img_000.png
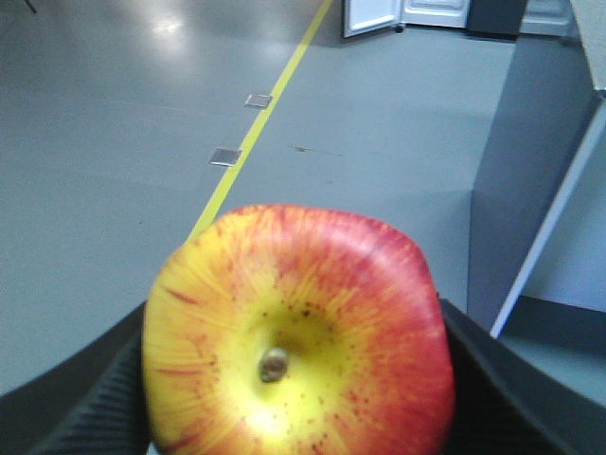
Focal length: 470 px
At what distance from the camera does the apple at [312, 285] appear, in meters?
Somewhere near 0.100m.
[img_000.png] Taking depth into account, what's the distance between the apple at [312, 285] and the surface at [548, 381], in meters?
Close to 0.047m.
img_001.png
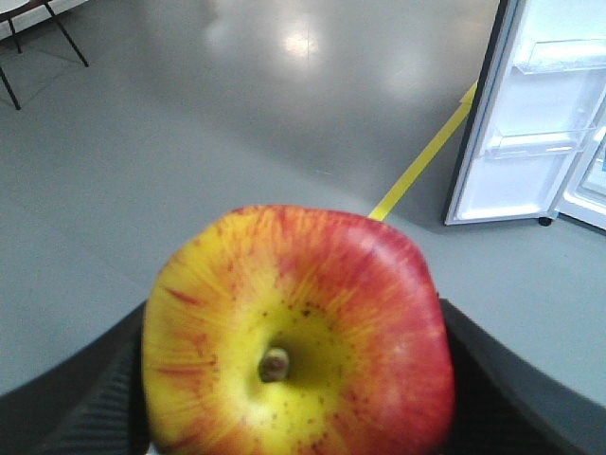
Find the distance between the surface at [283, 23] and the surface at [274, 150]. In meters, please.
1.249m or so.
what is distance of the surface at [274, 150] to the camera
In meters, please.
Roughly 2.028m from the viewpoint.
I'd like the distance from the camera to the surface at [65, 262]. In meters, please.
1.642m, roughly.
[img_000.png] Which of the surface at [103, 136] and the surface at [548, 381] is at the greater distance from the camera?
That's the surface at [103, 136].
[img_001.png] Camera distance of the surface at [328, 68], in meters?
Approximately 2.487m.
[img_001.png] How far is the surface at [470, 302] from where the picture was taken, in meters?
Close to 1.462m.
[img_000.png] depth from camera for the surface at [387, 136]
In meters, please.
The surface at [387, 136] sits about 2.067m away.
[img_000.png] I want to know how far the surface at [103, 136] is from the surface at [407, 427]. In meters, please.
It's about 2.293m.
